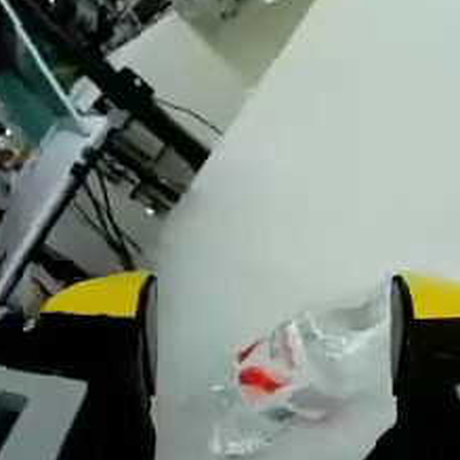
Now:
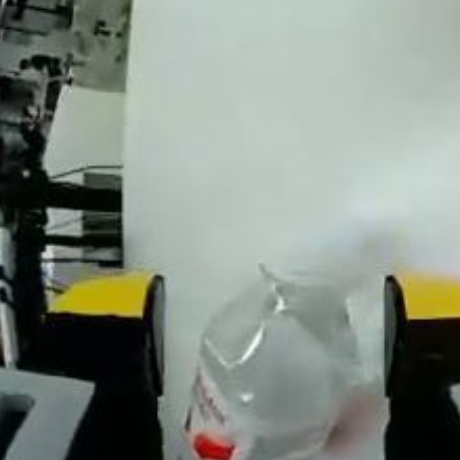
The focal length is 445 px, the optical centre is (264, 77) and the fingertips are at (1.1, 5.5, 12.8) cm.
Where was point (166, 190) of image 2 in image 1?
[248, 180]
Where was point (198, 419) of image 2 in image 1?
[263, 356]
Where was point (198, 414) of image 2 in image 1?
[265, 353]
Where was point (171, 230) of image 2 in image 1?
[234, 216]
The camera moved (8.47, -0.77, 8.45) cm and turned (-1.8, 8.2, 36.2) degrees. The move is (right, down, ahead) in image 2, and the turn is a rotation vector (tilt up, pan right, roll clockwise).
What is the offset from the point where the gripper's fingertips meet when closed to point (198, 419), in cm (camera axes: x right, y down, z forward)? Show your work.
In image 1: (263, 356)
Lens distortion: too large to triangulate
Estimated depth ≈ 13.5 cm
Right of the camera ≈ -2.6 cm
Down from the camera ≈ 13.4 cm
Offset = (right, down, depth) − fingertips = (-2.6, 13.4, 13.5) − (1.1, 5.5, 12.8) = (-3.7, 7.9, 0.7) cm
Between the fingers? no
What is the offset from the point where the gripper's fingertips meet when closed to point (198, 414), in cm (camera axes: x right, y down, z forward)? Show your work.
In image 1: (265, 353)
Lens distortion: too large to triangulate
Estimated depth ≈ 13.6 cm
Right of the camera ≈ -2.6 cm
Down from the camera ≈ 13.3 cm
Offset = (right, down, depth) − fingertips = (-2.6, 13.3, 13.6) − (1.1, 5.5, 12.8) = (-3.7, 7.8, 0.8) cm
Between the fingers? no
